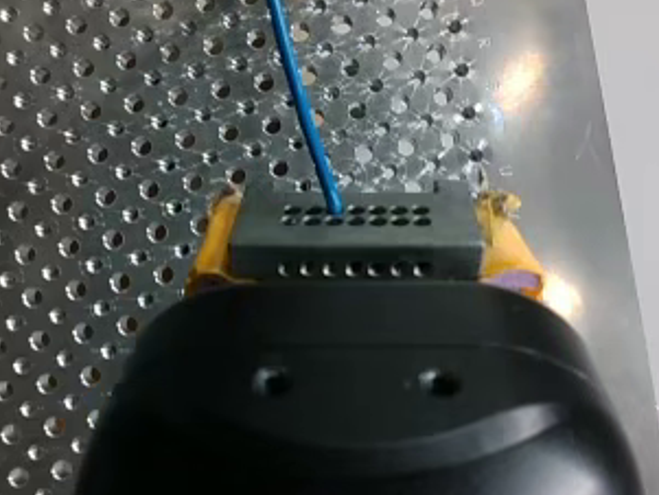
Need to know how much deeper point [165, 272] is than point [443, 255]. I need it in cm. Tell me briefly.
Estimated 18.9 cm.
depth of the dark connector at [362, 246]
I need it in cm. Tell me briefly.
That's 11.3 cm.
What is the depth value of point [493, 95] in cm? Tell me briefly.
30.4 cm, roughly.
how far between point [493, 95] and the dark connector at [362, 246]
I need it in cm. Tell me briefly.
I get 21.5 cm.
I want to know how far point [651, 415] is from the camera. I need it in cm. Tell me briefly.
I'd say 30.0 cm.
I'd like to know the distance between point [165, 272] and point [44, 95]. I need it in cm. Tell me briefly.
Roughly 9.8 cm in a straight line.
How far does point [600, 79] lie from the point of view of this shot in cm? Tell me briefly.
That's 30.9 cm.
